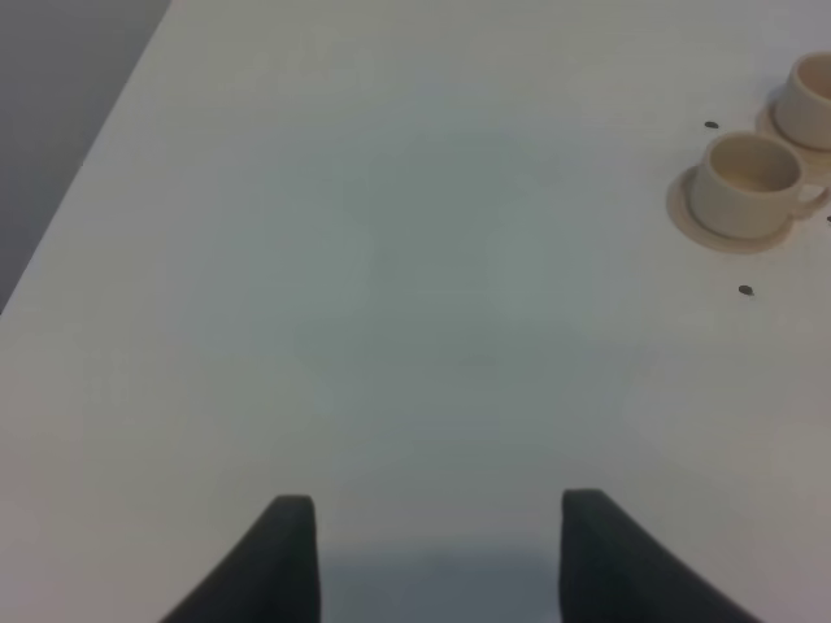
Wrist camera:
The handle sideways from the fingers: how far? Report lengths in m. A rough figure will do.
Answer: 0.18 m to the right.
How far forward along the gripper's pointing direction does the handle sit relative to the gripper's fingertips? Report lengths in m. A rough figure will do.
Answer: 0.27 m.
